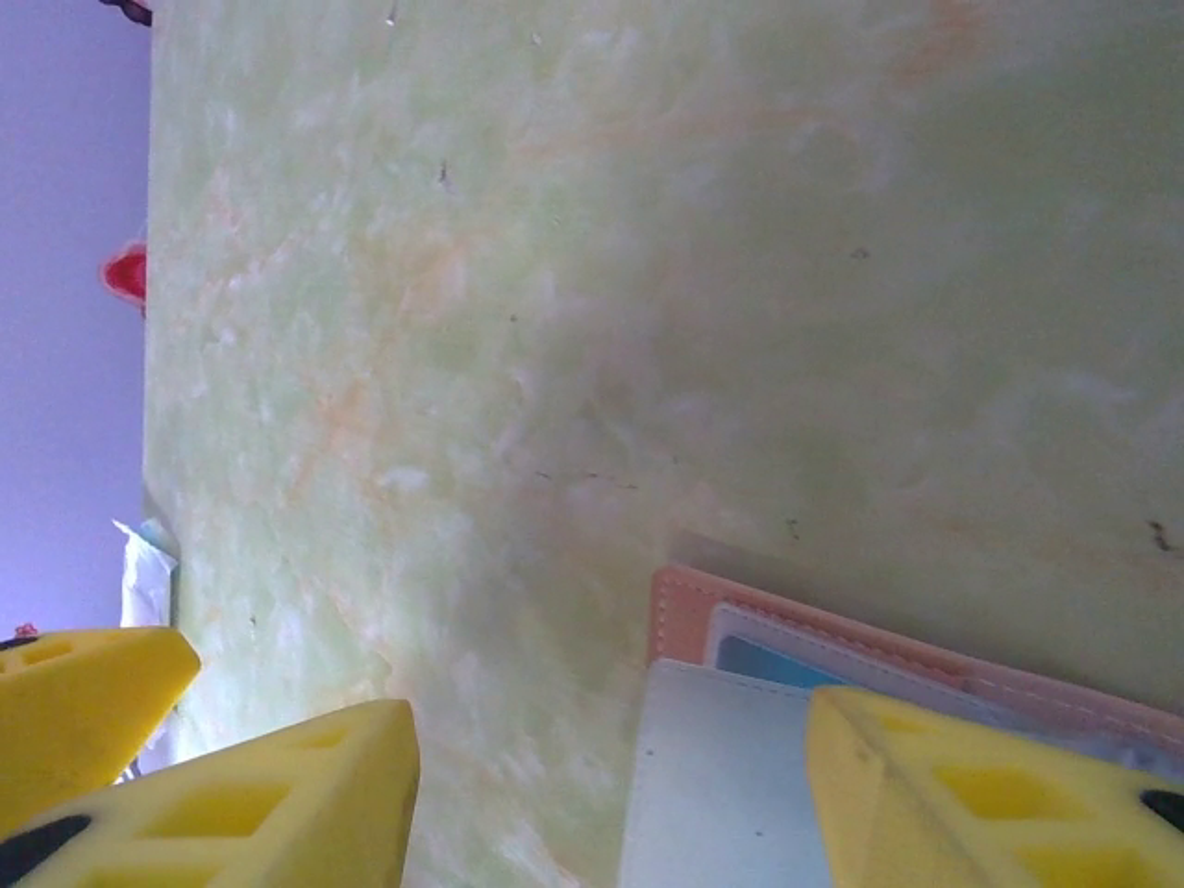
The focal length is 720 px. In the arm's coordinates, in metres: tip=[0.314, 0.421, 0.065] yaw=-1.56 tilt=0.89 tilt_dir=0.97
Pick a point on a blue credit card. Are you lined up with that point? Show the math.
Blue credit card: pixel (742, 657)
Where the gripper would land, going straight down: (800, 655)
Offset right in the image ≈ -0.013 m
Offset up in the image ≈ -0.002 m
Image right, in the arm's axes = (cos(yaw), sin(yaw)) = (cos(-1.56), sin(-1.56)) = (0.011, -1.000)
Image up, in the arm's axes = (-sin(yaw), cos(yaw)) = (1.000, 0.011)
Move = offset right × image right + offset up × image up = -0.013 × (0.011, -1.000) + (-0.002) × (1.000, 0.011) = (-0.002, 0.013) m
Goal = tip + move = (0.314, 0.421) + (-0.002, 0.013) = (0.312, 0.434) m
Length of the move = √((-0.002)² + 0.013²) = 0.013 m
Lined up (within 0.02 m)? 0.013 < 0.02, so yes
